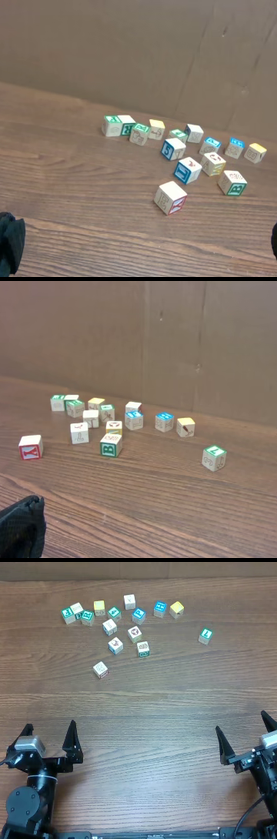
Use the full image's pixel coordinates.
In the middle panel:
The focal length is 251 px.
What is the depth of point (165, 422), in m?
0.530
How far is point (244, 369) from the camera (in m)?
0.575
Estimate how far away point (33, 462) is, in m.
0.415
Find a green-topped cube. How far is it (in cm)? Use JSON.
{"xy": [214, 457], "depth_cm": 41.5}
